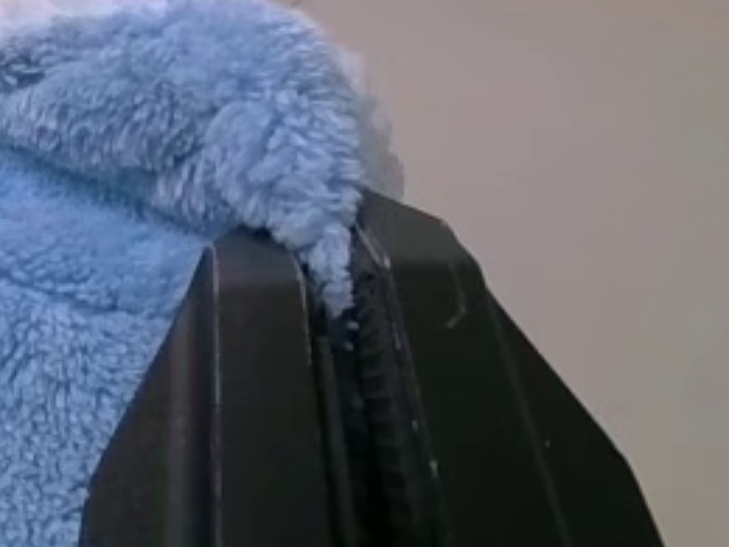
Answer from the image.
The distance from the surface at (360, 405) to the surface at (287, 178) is 0.02 metres.
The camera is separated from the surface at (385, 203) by 0.09 metres.
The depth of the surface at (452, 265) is 0.08 metres.
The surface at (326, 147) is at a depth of 0.09 metres.
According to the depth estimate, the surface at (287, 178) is 0.09 metres from the camera.
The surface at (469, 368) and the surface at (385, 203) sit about 0.02 metres from each other.
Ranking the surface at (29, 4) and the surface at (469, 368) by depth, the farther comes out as the surface at (29, 4).
